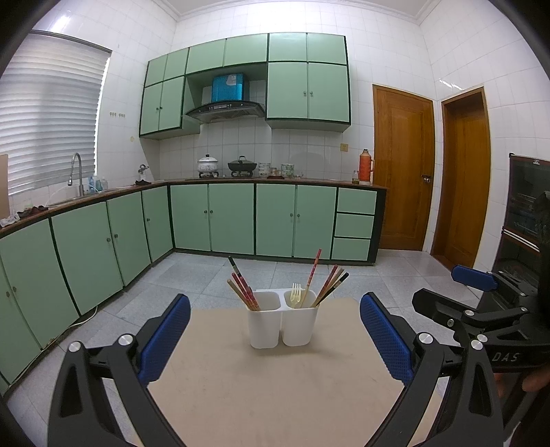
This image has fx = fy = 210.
What's the range from the camera to the beige tabletop at (275,385)? Reply in plain English.
Depth: 0.3 meters.

Determine the distance from the point at (296,165) to the white two-compartment holder at (282,322). Reply in plain English.
Roughly 2.1 meters in a straight line.

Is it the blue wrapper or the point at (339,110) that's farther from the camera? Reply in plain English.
I don't see any blue wrapper in this image.

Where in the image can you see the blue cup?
I can't spot any blue cup.

depth of the pale yellow fork
Reply in plain English.
Depth: 0.5 meters.

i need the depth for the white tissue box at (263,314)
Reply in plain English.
I can't spot any white tissue box.

